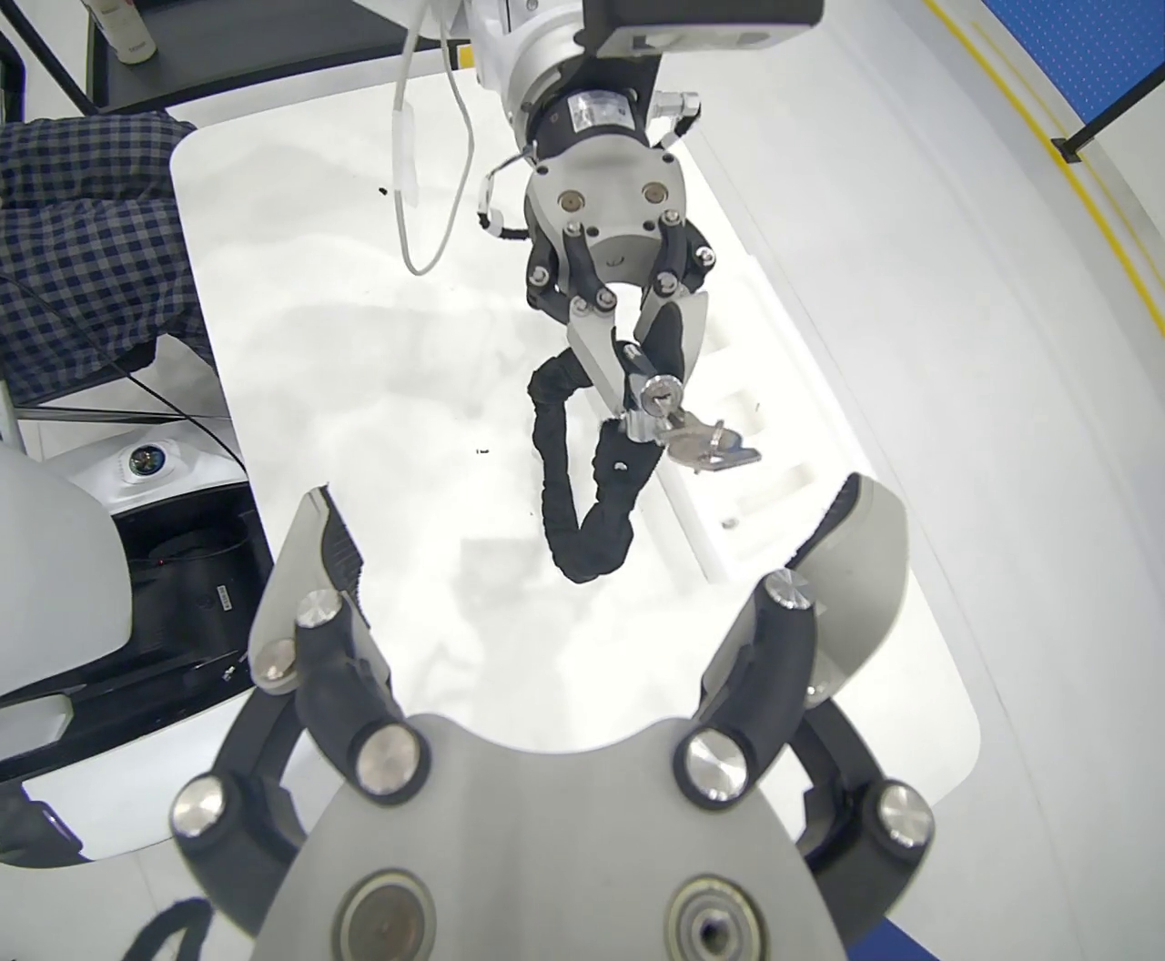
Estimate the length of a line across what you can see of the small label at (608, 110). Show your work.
Actual size ≈ 3.0 cm
Opposite edges: (569, 112), (631, 109)
Size in pixels = sqrt((631 - 569)^2 + (112 - 109)^2) = 62 px
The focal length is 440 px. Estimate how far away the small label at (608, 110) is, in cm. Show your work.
Depth = focal length * actual size / size in pixels = 440 * 3.0 / 62 = 21.3 cm
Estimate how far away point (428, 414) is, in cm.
42.8
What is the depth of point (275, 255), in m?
0.43
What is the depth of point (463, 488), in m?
0.42
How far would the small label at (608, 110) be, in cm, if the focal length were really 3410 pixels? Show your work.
Depth = focal length * actual size / size in pixels = 3410 * 3.0 / 62 = 165.0 cm
